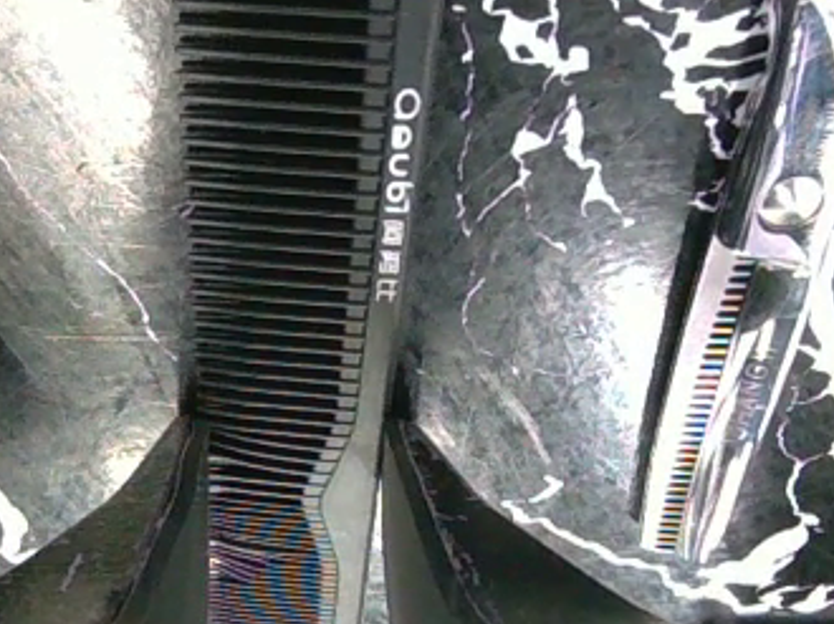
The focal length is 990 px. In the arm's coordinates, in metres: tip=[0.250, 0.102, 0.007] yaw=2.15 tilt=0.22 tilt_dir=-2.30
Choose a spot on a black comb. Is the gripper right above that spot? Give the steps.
Black comb: pixel (309, 1)
Spot straight below the gripper: (299, 439)
Offset right in the picture ≈ 0.002 m
Offset up in the picture ≈ 0.068 m
Picture right, in the arm's axes = (cos(yaw), sin(yaw)) = (cos(2.15), sin(2.15)) = (-0.547, 0.837)
Picture up, in the arm's axes = (-sin(yaw), cos(yaw)) = (-0.837, -0.547)
Move = offset right * picture right + offset up * picture up = 0.002 * (-0.547, 0.837) + 0.068 * (-0.837, -0.547) = (-0.058, -0.036) m
Target = tip + move = (0.250, 0.102) + (-0.058, -0.036) = (0.192, 0.066) m
Distance to move = sqrt((-0.058)^2 + (-0.036)^2) = 0.068 m
Lined up (within 0.02 m)? 0.068 >= 0.02, so no
